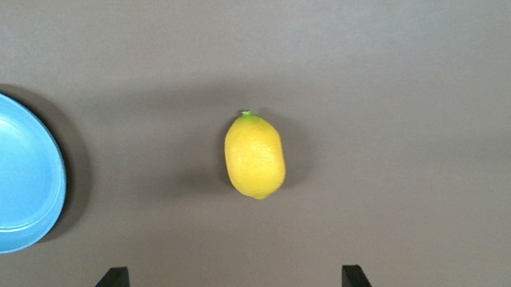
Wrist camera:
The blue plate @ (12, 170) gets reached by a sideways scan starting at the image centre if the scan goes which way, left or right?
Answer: Left.
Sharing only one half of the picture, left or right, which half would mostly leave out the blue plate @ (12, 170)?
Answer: Right.
